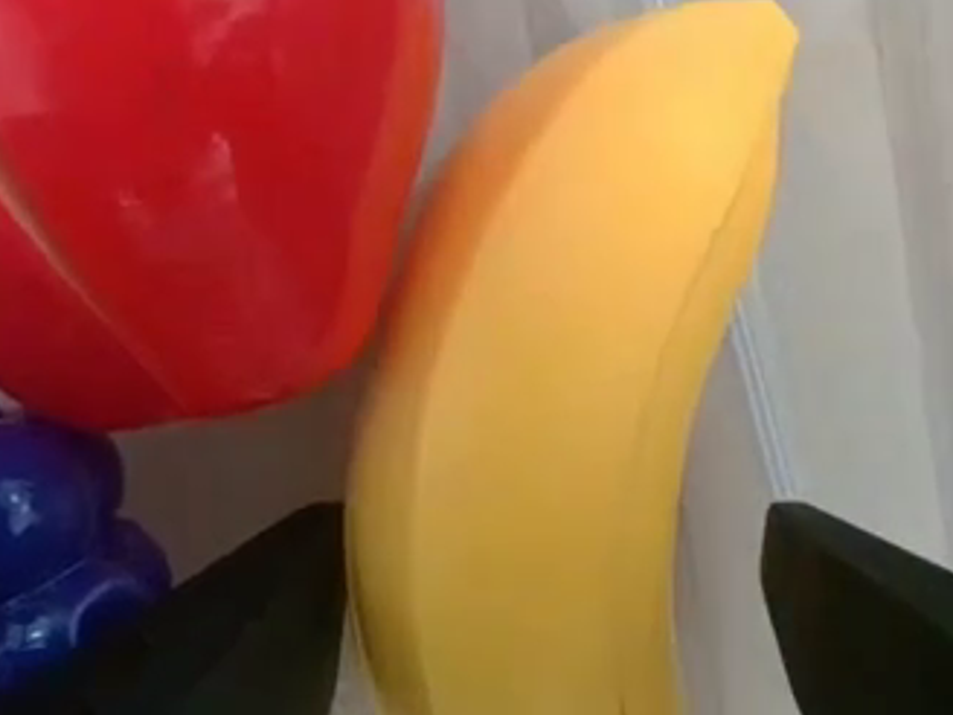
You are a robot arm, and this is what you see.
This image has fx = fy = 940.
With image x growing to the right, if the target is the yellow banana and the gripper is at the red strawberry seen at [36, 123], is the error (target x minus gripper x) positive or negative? Positive
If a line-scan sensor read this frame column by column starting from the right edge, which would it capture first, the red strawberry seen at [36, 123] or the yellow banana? The yellow banana
